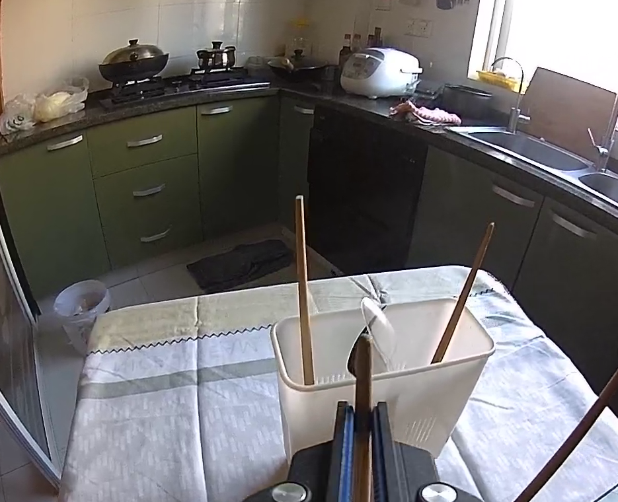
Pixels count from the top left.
[request] is there a cloth-covered table here
Return JSON.
[reply] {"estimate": true}
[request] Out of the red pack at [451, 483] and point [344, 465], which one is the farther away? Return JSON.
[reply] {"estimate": null}
[request] Find a white utensil holder. Give the pixel, then the depth in centimetres. Return JSON.
[reply] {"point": [386, 380], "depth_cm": 22.6}
